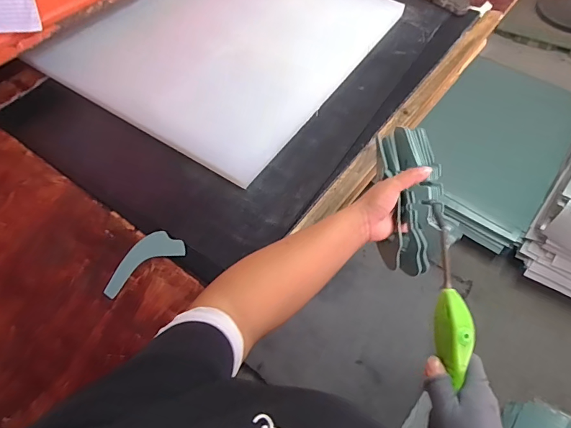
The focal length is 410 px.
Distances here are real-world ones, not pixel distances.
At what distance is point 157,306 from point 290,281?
24.4 centimetres

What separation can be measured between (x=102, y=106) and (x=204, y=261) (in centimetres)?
34.5

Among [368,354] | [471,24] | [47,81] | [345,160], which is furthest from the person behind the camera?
[368,354]

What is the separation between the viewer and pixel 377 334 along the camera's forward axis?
1364mm

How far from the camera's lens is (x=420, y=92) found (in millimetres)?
779

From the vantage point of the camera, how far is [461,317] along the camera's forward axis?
0.391m

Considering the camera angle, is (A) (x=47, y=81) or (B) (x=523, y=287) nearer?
(A) (x=47, y=81)

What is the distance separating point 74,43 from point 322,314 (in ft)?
3.702

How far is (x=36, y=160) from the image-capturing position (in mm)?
703

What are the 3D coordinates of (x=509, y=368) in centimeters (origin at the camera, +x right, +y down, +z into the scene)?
(79.4, 54.9, 142.2)

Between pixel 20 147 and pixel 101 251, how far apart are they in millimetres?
272

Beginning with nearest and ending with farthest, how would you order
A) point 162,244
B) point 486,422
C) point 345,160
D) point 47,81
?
point 486,422 < point 162,244 < point 345,160 < point 47,81

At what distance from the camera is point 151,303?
0.585m

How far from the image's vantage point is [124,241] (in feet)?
2.061

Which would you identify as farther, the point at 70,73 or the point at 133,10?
the point at 133,10

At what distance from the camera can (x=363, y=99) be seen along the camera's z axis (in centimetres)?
78.7

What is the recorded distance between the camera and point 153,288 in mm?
595

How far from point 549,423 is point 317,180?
101.9 centimetres

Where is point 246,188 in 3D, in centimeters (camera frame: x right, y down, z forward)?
(-6.4, -4.1, 68.2)

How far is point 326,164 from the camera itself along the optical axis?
0.701 metres

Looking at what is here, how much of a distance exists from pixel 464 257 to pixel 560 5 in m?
1.739

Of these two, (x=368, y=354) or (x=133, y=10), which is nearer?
(x=133, y=10)

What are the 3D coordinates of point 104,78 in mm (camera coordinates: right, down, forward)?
(-321, -240, 743)
